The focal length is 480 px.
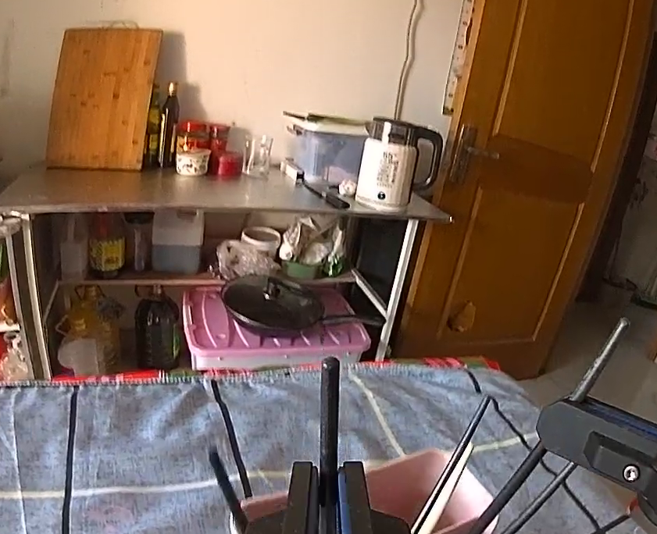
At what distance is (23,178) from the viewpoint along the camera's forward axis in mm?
1155

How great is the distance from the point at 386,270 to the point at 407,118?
1.950 ft

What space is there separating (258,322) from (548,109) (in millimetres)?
1150

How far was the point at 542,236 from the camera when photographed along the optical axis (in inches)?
64.95

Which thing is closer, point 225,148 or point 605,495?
point 605,495

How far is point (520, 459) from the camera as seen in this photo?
18.95 inches

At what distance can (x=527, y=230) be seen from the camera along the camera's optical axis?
1.610m

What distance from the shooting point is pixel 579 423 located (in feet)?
0.448

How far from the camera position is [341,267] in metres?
1.662

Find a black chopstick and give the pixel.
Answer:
(328,421)

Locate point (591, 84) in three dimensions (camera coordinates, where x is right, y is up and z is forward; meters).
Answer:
(0.909, 0.684, 1.431)

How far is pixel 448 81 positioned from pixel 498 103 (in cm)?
37.0

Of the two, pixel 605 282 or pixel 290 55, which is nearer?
pixel 290 55

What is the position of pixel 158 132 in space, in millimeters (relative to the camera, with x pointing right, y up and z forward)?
(-514, 430, 1380)

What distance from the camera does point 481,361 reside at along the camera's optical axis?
2.210ft

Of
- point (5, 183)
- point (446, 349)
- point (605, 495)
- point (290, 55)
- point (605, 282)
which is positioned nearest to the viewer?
point (605, 495)

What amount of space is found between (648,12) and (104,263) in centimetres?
213.7

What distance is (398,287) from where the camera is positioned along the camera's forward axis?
140.5 cm
